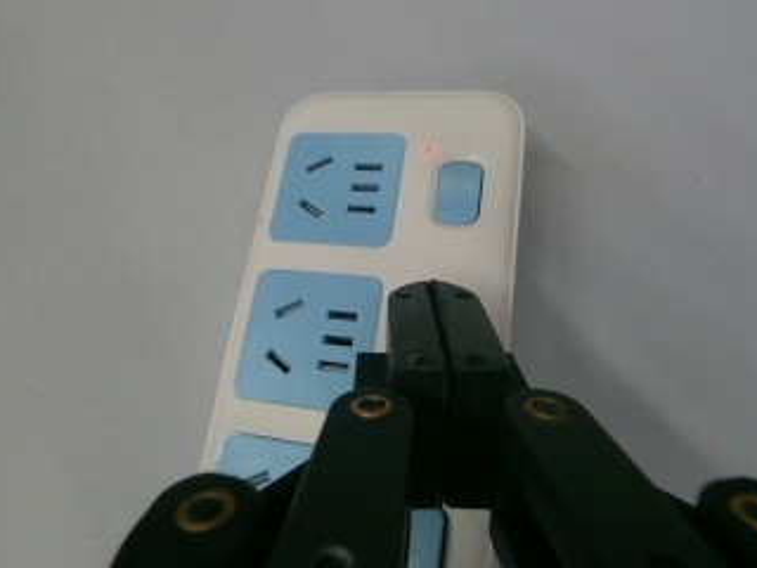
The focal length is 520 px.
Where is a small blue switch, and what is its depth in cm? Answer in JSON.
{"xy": [462, 173], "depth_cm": 13.3}
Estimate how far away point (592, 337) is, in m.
0.142
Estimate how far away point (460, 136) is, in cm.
13.6
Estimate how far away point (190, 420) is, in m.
0.160
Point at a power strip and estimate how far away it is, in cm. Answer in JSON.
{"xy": [391, 207], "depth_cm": 13.4}
